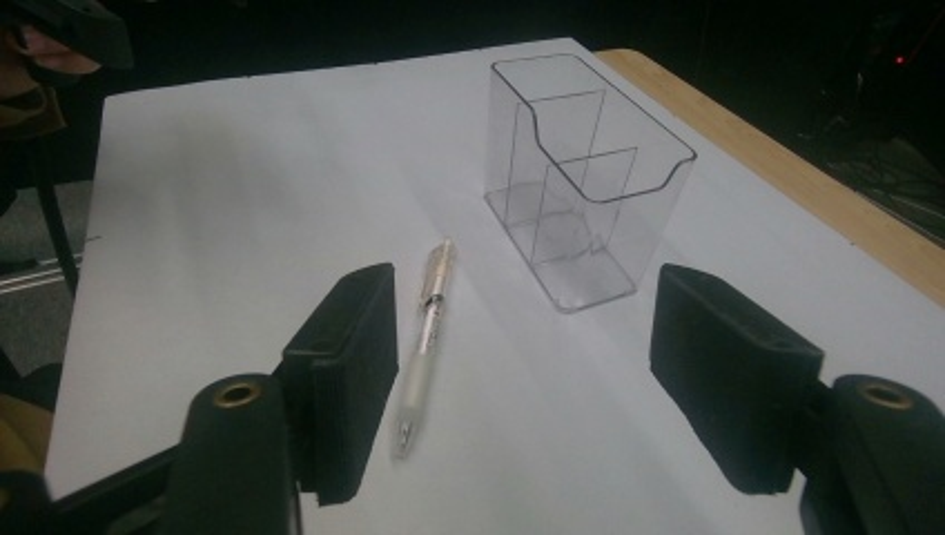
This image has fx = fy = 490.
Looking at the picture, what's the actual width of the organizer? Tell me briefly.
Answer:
About 129 mm across.
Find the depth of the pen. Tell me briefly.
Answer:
Roughly 253 mm from the viewpoint.
